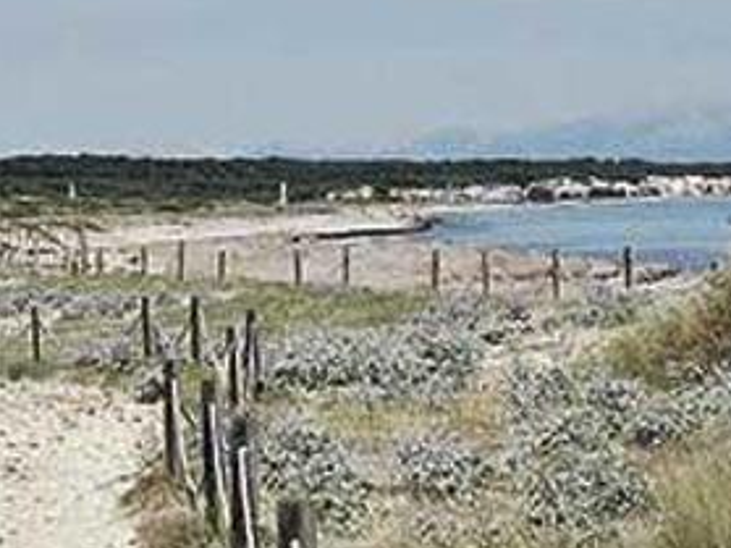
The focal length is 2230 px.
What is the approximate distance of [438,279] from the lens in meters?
57.8

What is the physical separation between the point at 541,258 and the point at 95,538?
55582mm

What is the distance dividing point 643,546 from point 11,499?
8176mm

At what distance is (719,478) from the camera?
13.4m

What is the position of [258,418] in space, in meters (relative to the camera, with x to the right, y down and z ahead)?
(-1.11, 1.50, 23.19)

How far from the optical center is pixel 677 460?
17.5m

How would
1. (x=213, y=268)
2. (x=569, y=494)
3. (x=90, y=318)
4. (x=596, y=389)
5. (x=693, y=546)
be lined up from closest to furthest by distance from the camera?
(x=693, y=546) → (x=569, y=494) → (x=596, y=389) → (x=90, y=318) → (x=213, y=268)

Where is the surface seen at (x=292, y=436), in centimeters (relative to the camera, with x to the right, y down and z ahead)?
(-67, 148, 2038)

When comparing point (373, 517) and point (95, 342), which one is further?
point (95, 342)

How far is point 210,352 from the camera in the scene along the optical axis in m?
29.7

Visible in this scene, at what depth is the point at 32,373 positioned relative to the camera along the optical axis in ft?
104

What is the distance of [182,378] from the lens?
1116 inches

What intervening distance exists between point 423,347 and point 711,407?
9.41 m

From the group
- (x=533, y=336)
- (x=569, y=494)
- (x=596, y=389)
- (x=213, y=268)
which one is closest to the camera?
(x=569, y=494)

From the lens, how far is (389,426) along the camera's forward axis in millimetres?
22400

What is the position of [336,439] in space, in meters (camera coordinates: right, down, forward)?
(-0.27, 1.56, 21.09)

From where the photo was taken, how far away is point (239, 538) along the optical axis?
12871 mm

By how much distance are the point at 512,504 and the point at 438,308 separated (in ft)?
77.6

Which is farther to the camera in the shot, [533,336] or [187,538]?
[533,336]

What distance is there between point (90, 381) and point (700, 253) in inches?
2084

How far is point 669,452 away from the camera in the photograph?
18.4 m

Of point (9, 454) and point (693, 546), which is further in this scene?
point (9, 454)

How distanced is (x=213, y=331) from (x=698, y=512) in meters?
24.6
